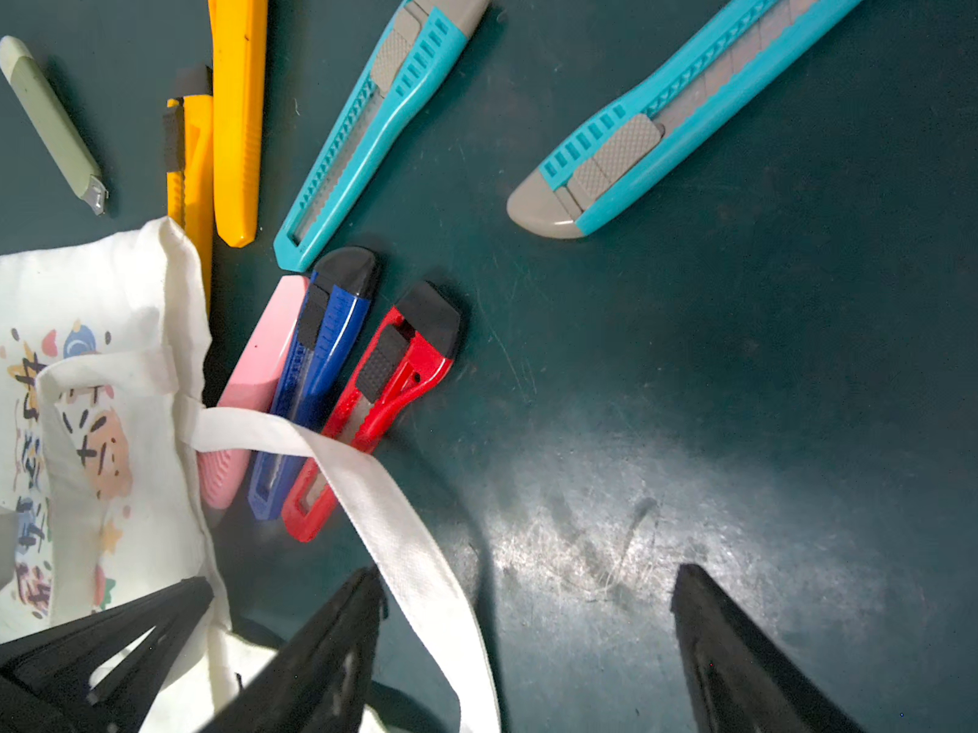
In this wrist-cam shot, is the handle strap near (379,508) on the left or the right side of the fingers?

I'd say left.

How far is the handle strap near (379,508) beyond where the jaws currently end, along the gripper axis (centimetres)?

7.0 cm from the fingertips.

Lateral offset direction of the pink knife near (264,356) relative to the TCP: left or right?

Easy: left.

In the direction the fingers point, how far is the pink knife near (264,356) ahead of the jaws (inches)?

I'd say 5.7 in.

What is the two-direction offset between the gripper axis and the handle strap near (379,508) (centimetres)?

Move the gripper 5.9 cm to the left and 4.5 cm down.

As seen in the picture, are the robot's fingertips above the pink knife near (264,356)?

No.

